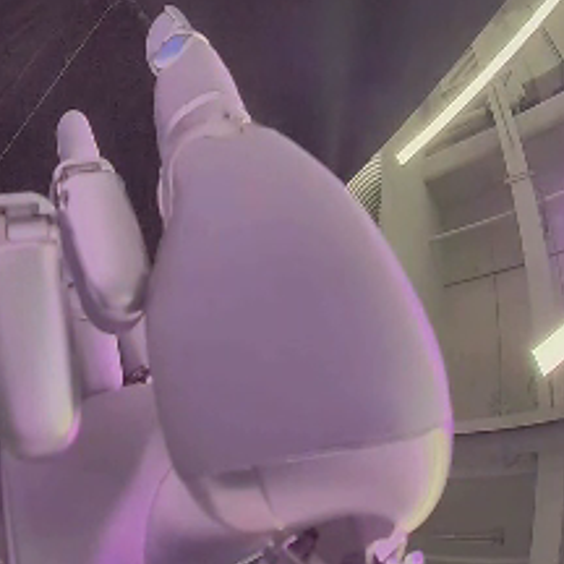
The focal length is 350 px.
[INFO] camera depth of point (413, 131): 234.6cm
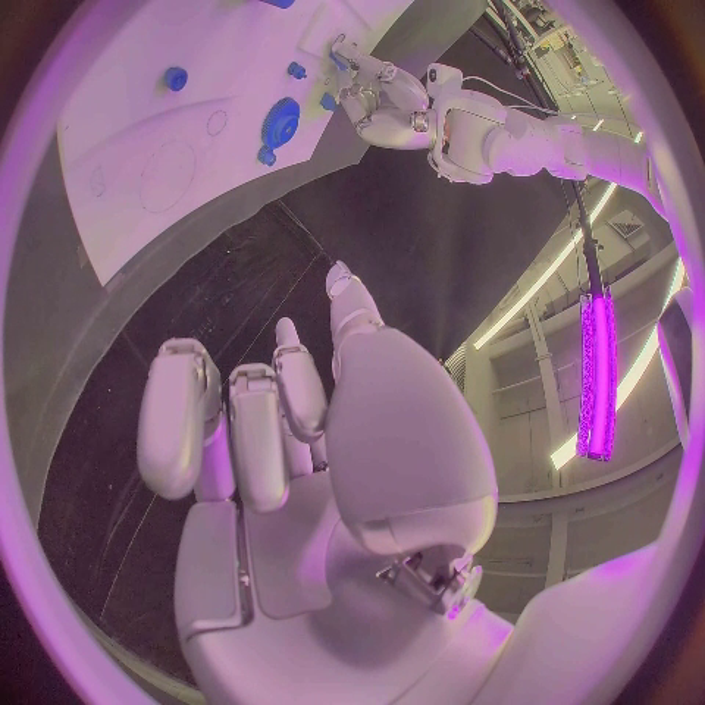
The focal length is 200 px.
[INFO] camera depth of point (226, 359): 66.7cm
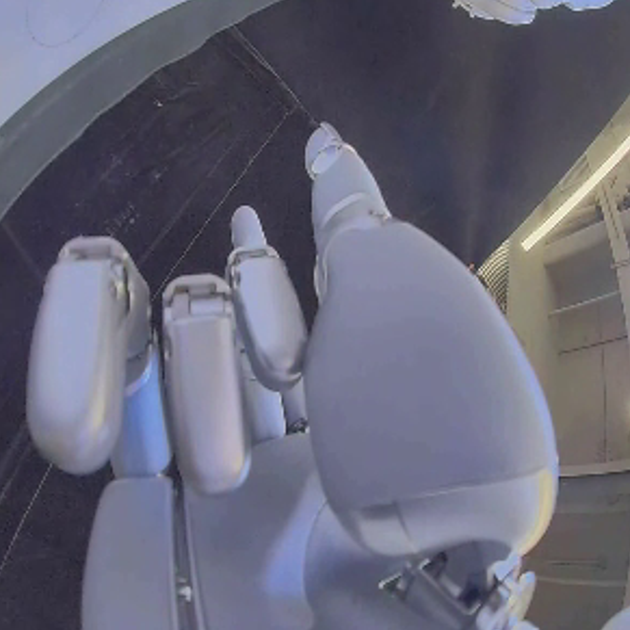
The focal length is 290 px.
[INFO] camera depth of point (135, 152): 63.5cm
